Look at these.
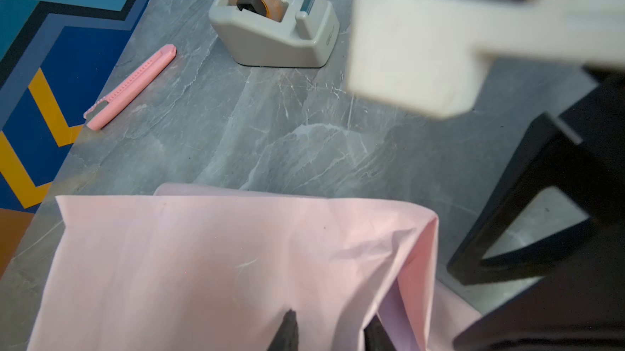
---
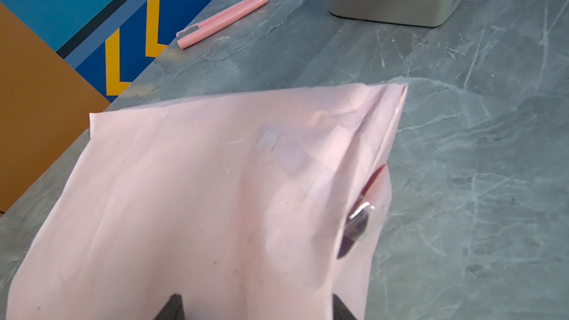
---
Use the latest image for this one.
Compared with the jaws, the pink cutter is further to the left in the image.
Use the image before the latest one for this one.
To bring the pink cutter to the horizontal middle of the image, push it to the right.
